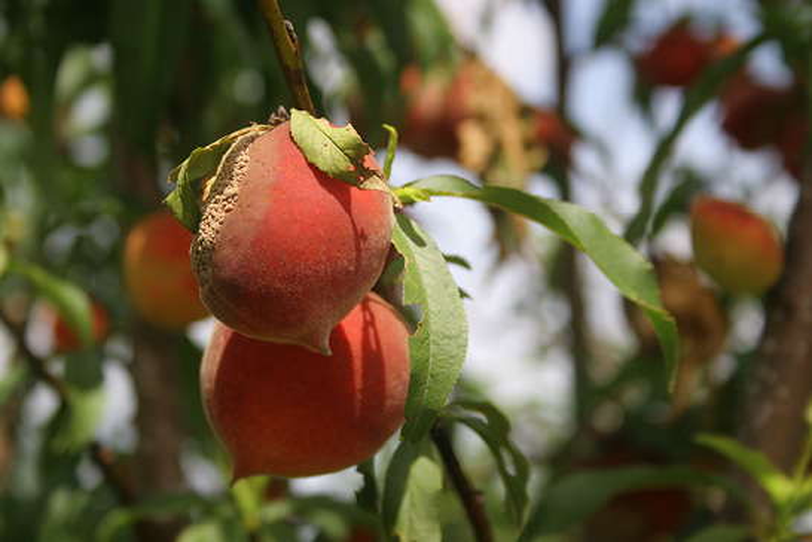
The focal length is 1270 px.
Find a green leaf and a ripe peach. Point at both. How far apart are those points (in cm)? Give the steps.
Green leaf: at (582, 238), depth ≈ 42.9 cm
Ripe peach: at (287, 241), depth ≈ 36.6 cm
Gap in the image plane ≈ 9.3 cm
Depth gap = 42.9 - 36.6 = 6.3 cm
Distance = √(gap in the image plane² + depth gap²) = √(9.3² + 6.3²) = 11.2 cm
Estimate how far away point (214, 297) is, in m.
0.371
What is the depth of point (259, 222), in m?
0.365
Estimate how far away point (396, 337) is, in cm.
42.2
